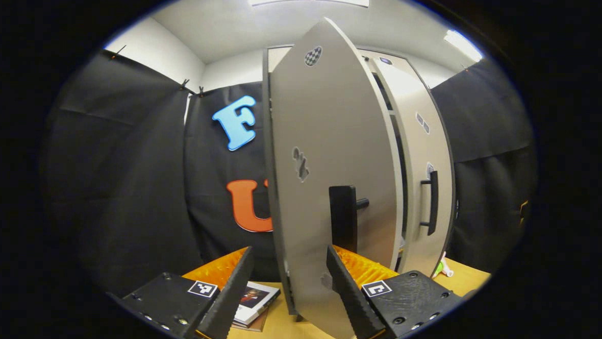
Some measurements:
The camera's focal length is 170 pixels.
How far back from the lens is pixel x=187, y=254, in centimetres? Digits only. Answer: 56.0
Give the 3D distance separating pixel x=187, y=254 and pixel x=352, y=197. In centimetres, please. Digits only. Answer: 86.8
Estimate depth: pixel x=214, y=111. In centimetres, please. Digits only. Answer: 81.8
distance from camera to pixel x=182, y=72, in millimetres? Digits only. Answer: 979
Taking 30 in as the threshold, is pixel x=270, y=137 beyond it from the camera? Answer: no
